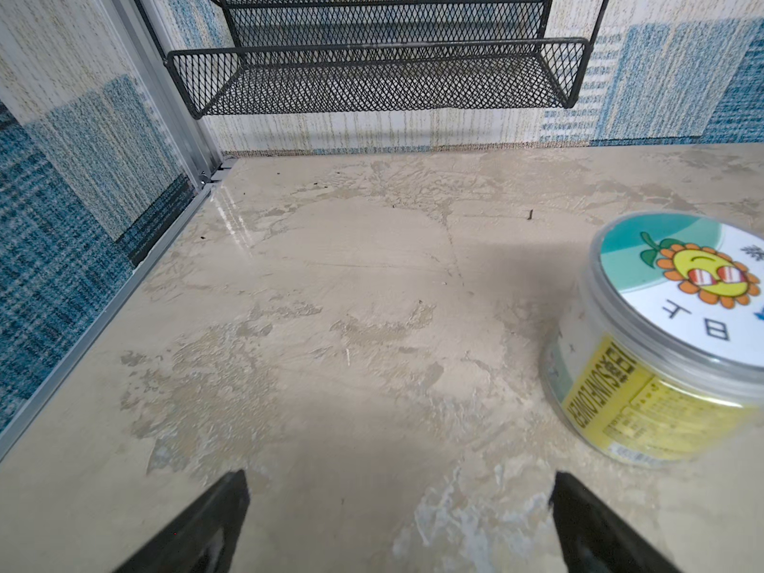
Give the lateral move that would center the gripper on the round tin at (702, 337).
Right 0.102 m

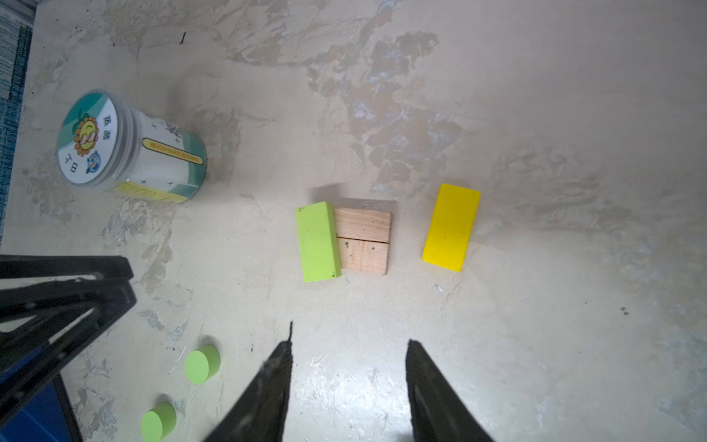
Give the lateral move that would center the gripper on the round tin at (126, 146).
Left 0.183 m

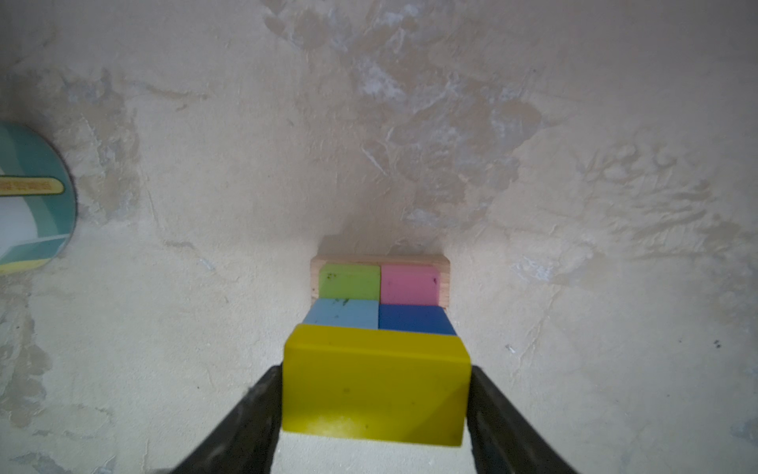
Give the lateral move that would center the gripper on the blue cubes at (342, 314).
Left 0.012 m

